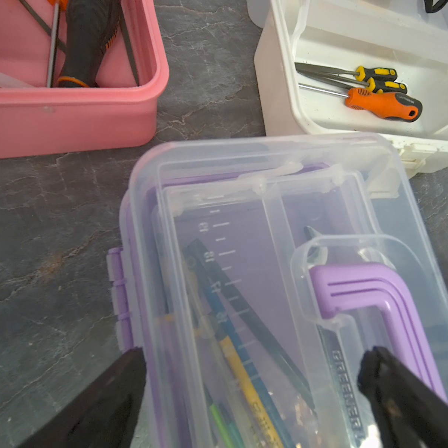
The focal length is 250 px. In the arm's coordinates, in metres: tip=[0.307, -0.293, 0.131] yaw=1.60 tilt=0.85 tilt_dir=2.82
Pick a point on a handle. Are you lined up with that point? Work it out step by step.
Handle: pixel (366, 286)
Spot straight below the gripper: (196, 334)
Error right in the image: about 0.048 m
Error up in the image: about 0.027 m
Image right, in the arm's axes = (cos(yaw), sin(yaw)) = (cos(1.60), sin(1.60)) = (-0.029, 1.000)
Image up, in the arm's axes = (-sin(yaw), cos(yaw)) = (-1.000, -0.029)
Move = error right * image right + error up * image up = 0.048 * (-0.029, 1.000) + 0.027 * (-1.000, -0.029) = (-0.028, 0.047) m
New position = tip + move = (0.307, -0.293) + (-0.028, 0.047) = (0.279, -0.246) m
Length of the move = sqrt((-0.028)^2 + 0.047^2) = 0.055 m
Lined up (within 0.02 m)? 0.055 >= 0.02, so no
